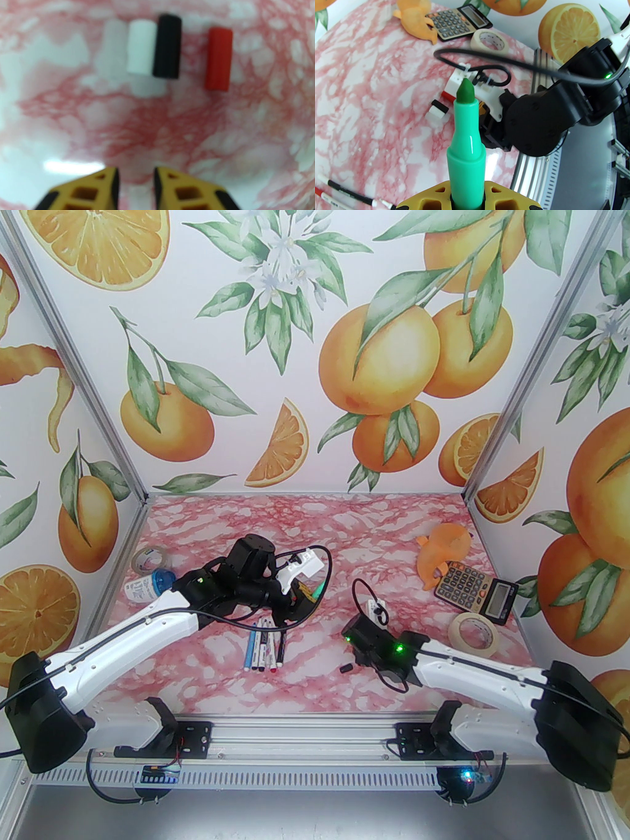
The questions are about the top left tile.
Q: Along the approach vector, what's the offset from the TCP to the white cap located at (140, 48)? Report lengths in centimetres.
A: approximately 4.6 centimetres
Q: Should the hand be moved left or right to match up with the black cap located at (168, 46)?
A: right
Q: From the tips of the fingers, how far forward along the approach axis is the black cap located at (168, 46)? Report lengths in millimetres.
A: approximately 44 millimetres
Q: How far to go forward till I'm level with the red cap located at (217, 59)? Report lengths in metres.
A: approximately 0.040 metres
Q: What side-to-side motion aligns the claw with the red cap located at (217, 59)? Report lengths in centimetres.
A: right 4.5 centimetres
